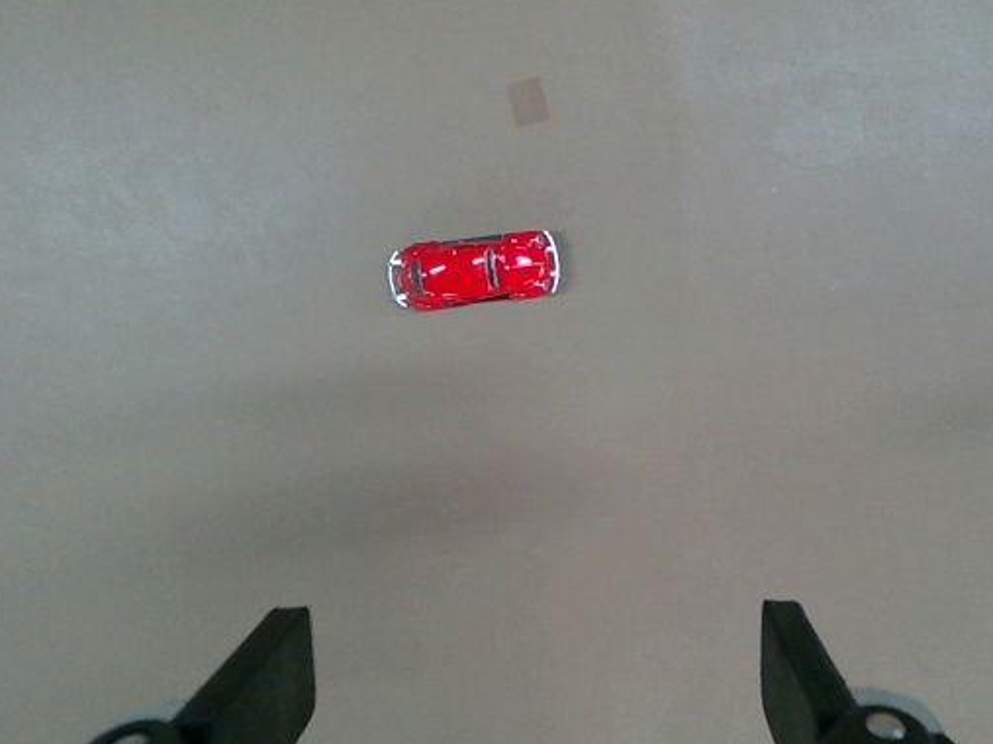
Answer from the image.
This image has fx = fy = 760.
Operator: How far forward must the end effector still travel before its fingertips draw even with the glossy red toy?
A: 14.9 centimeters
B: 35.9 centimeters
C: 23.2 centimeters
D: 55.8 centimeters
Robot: B
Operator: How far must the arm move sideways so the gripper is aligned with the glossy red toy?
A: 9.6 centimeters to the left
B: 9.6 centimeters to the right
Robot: A
